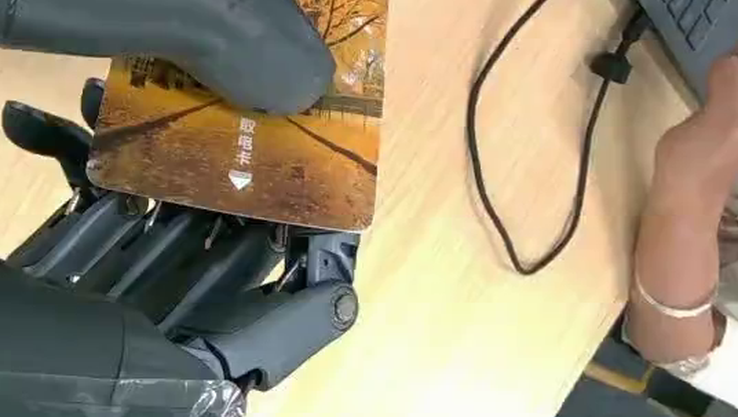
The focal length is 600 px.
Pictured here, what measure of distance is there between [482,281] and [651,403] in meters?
2.392

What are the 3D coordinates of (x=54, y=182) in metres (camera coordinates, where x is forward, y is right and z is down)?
(0.236, -0.131, -0.011)

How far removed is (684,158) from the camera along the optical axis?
396 millimetres

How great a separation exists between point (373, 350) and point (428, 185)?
0.111 m

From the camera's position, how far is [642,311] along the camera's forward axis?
533 mm

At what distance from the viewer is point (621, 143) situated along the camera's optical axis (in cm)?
45.2

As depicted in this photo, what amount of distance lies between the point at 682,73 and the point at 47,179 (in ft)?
1.401

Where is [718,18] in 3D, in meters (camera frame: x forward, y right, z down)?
(0.439, 0.246, -0.136)

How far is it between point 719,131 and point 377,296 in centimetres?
22.5

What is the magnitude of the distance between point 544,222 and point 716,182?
107mm

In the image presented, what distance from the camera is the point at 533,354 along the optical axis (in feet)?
1.589

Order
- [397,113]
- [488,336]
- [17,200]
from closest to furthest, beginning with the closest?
[17,200]
[397,113]
[488,336]

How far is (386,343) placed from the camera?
38.8cm

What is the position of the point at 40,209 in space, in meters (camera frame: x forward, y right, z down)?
(0.236, -0.137, 0.001)

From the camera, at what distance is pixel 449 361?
0.429m

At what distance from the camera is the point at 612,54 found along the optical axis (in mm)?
389

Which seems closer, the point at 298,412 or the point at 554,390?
the point at 298,412

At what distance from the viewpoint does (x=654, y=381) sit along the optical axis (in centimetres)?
245.9

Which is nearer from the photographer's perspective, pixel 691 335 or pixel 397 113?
pixel 397 113

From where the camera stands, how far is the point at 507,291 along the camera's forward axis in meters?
0.439

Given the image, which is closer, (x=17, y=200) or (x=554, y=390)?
(x=17, y=200)

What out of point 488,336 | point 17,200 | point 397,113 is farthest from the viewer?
point 488,336

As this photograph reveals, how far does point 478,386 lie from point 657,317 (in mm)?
177
